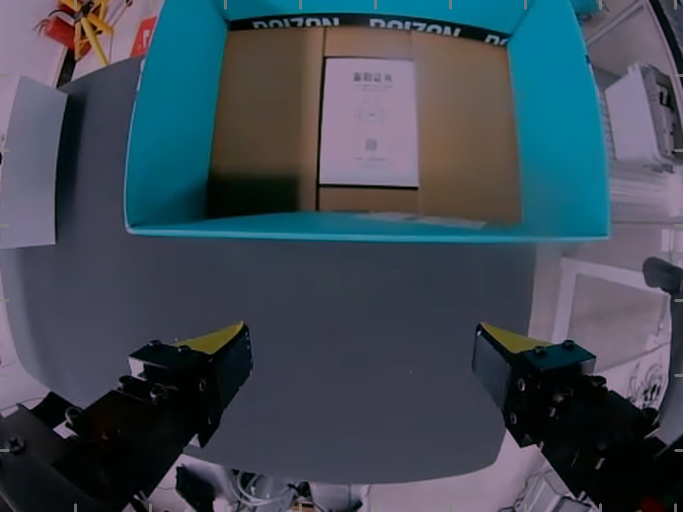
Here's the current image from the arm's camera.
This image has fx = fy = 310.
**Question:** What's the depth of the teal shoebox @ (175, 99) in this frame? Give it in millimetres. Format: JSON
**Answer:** {"result_mm": 245}

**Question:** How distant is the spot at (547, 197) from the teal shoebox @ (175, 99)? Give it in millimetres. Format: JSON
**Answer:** {"result_mm": 401}

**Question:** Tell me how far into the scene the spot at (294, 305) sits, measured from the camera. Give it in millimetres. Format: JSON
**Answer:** {"result_mm": 364}

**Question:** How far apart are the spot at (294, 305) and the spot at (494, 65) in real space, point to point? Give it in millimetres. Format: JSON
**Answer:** {"result_mm": 401}

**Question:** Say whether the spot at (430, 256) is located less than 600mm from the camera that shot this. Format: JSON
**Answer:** {"result": true}

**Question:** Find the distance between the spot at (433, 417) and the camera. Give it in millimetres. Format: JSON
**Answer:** {"result_mm": 374}

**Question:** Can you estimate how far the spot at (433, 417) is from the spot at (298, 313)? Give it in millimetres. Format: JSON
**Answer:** {"result_mm": 238}

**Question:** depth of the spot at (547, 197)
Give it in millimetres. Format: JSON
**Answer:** {"result_mm": 268}

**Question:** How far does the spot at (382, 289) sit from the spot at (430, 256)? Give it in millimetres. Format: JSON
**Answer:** {"result_mm": 68}

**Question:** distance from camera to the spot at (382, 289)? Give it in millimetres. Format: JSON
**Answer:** {"result_mm": 356}

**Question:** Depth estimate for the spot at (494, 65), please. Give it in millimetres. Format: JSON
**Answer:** {"result_mm": 304}

